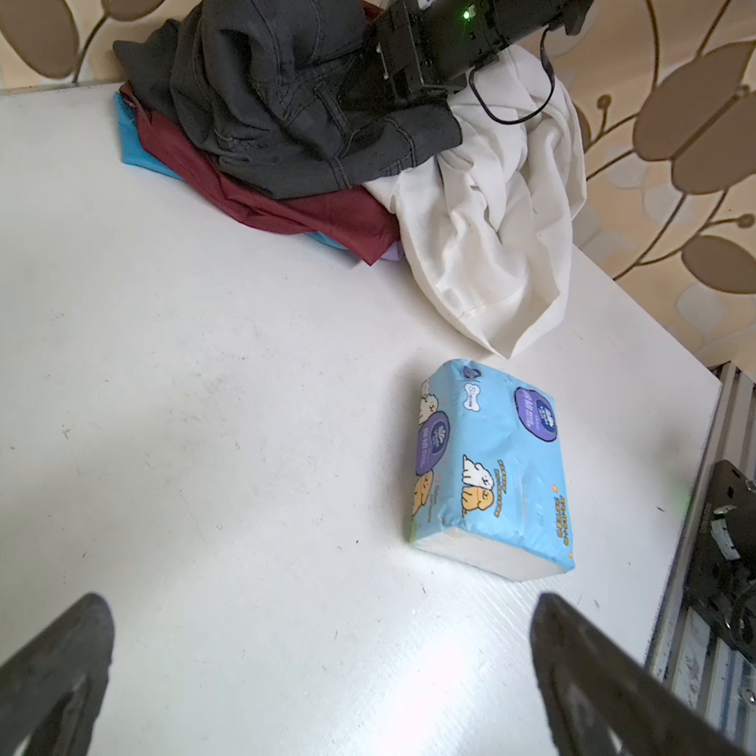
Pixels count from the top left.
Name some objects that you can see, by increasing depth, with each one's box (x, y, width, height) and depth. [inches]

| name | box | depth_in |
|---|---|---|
| blue tissue pack | [410, 360, 165, 221] | 11.0 |
| dark gray denim garment | [113, 0, 349, 199] | 14.8 |
| blue cloth | [115, 92, 231, 157] | 16.2 |
| white cloth | [365, 45, 221, 313] | 16.6 |
| maroon cloth | [120, 83, 280, 182] | 17.4 |

